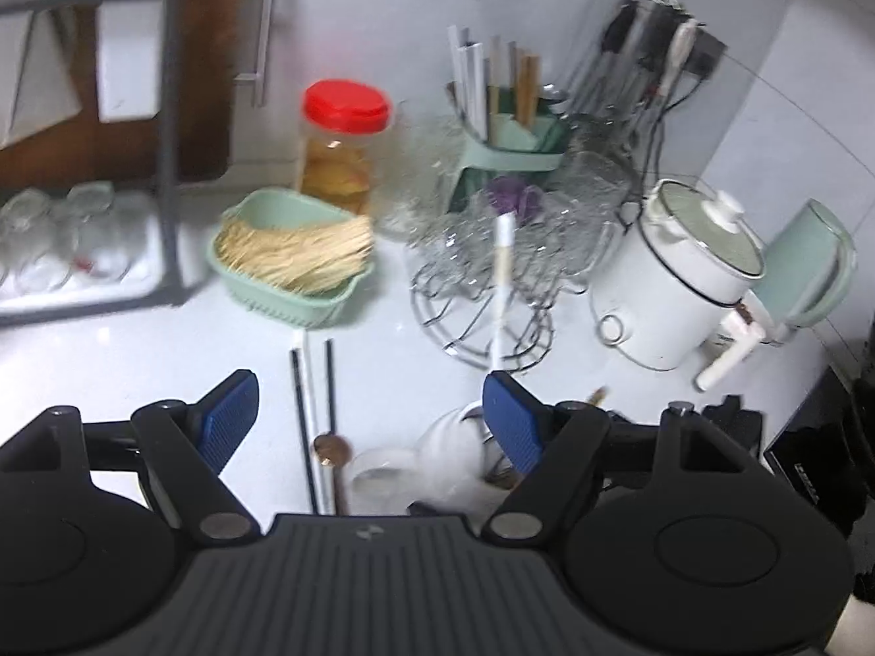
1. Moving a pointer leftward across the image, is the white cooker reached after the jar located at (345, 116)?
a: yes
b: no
b
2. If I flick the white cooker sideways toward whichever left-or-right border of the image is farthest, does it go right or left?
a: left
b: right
a
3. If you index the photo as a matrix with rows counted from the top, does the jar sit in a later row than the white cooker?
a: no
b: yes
a
